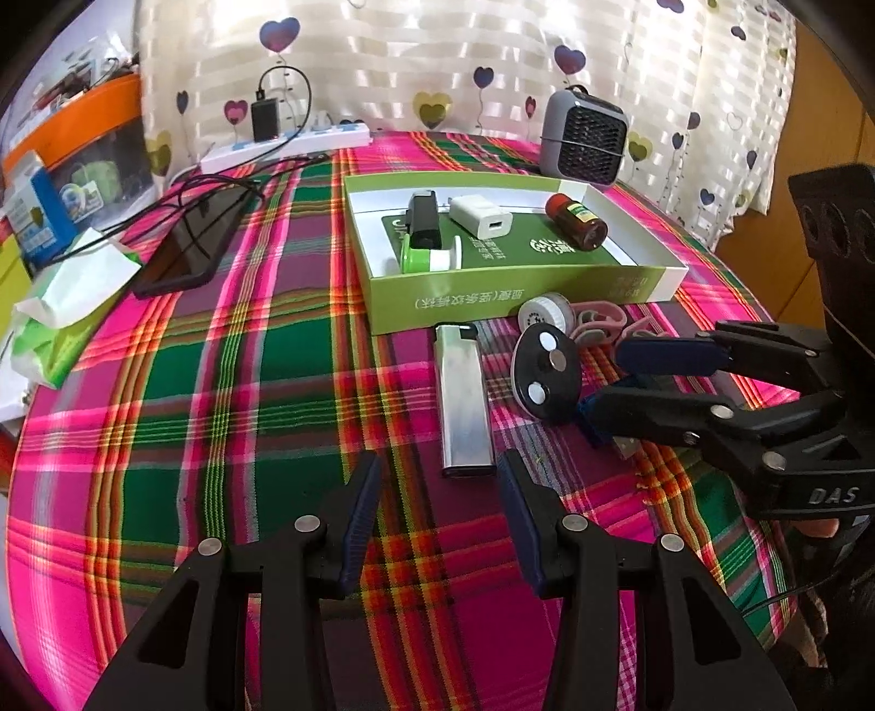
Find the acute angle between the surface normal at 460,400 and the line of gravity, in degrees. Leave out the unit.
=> 0
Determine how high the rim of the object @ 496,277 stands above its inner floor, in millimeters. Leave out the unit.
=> 33
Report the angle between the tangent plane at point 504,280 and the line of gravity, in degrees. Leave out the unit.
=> 2
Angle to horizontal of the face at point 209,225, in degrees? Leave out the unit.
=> 1
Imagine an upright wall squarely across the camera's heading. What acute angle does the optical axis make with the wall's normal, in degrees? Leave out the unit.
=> 49
